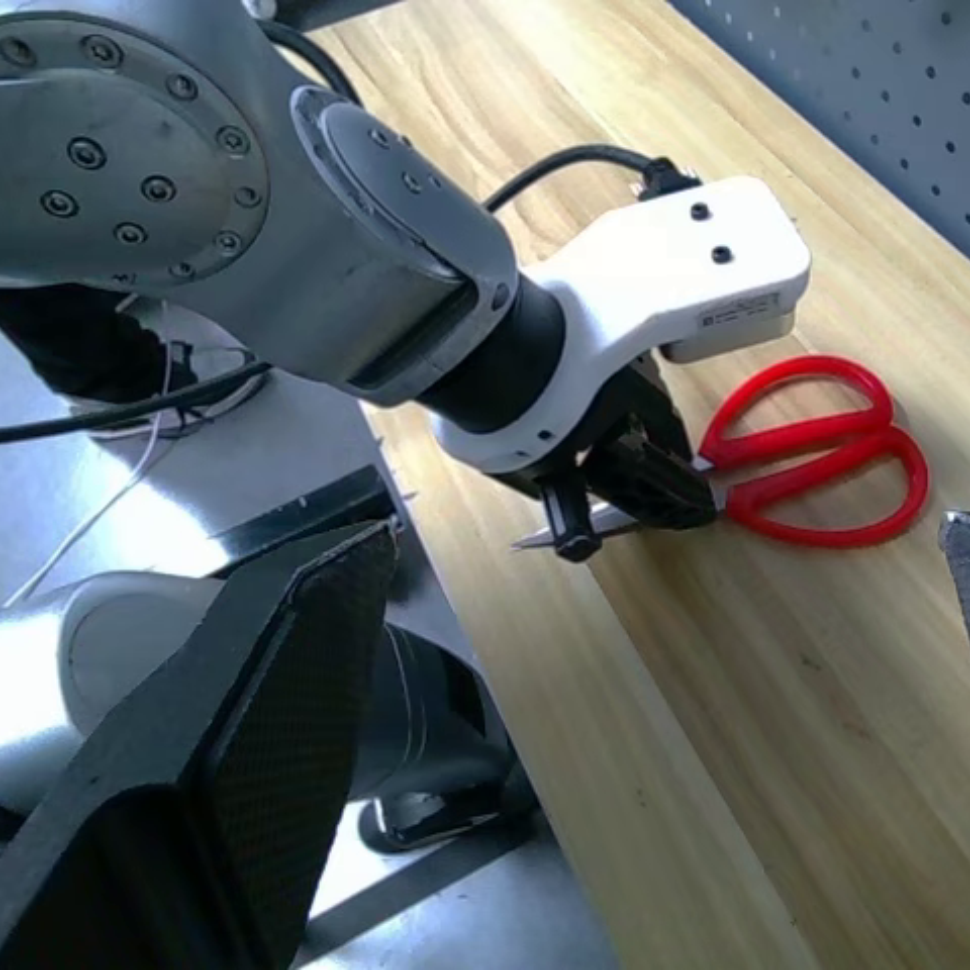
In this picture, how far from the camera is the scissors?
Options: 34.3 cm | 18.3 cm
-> 34.3 cm
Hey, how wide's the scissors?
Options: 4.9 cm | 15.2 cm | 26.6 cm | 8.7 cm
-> 8.7 cm
